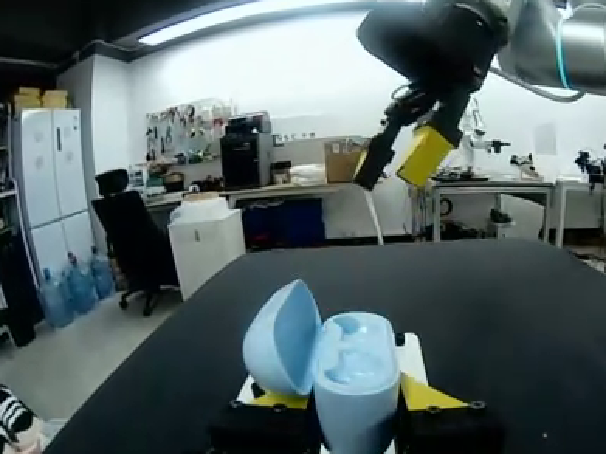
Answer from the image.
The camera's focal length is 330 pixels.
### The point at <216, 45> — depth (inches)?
about 120.9 inches

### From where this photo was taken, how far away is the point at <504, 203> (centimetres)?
about 265.4 centimetres

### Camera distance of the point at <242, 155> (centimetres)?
about 269.9 centimetres

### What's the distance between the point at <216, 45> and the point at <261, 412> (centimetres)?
about 373.2 centimetres

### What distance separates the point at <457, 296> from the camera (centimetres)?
about 39.5 centimetres

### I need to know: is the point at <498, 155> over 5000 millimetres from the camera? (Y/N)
N

